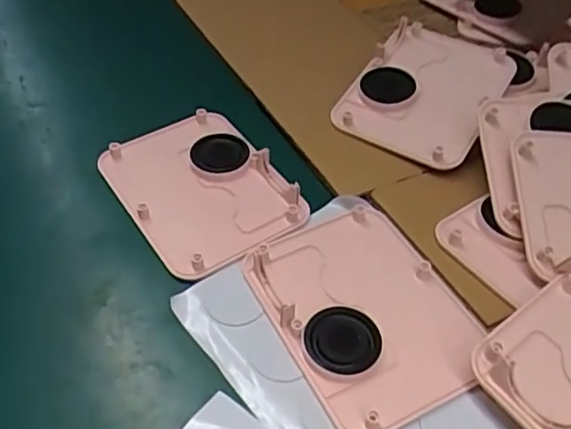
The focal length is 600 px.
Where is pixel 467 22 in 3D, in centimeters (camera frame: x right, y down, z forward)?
(15.9, -16.8, 53.5)

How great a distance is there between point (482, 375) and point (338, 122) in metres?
0.204

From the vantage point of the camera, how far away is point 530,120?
0.376 metres

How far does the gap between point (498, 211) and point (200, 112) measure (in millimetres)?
205

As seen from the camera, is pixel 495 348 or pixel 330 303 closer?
pixel 495 348

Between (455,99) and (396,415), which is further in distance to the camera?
(455,99)

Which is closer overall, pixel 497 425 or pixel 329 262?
pixel 497 425

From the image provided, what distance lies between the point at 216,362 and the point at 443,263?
0.142 m

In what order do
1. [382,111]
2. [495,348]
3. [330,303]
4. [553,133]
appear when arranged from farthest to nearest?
[382,111]
[553,133]
[330,303]
[495,348]

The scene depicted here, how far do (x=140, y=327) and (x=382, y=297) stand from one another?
0.132m

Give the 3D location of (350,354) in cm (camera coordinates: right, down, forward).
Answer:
(3.2, 7.0, 30.4)

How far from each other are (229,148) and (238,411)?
18.6 cm

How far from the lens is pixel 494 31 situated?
534mm

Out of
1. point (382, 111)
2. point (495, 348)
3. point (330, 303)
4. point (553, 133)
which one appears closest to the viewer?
point (495, 348)

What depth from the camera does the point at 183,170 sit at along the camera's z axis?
39.8 cm

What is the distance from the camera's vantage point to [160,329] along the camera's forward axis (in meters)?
0.322

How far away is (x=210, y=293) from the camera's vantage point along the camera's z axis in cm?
34.1

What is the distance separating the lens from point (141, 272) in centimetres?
34.6

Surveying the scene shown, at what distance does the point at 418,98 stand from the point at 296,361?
222mm

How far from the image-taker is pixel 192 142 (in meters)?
0.413

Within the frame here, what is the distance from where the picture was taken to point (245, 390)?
0.301 metres

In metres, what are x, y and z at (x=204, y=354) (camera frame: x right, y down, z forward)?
(-0.042, 0.073, 0.312)

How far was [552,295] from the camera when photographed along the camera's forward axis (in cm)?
32.3
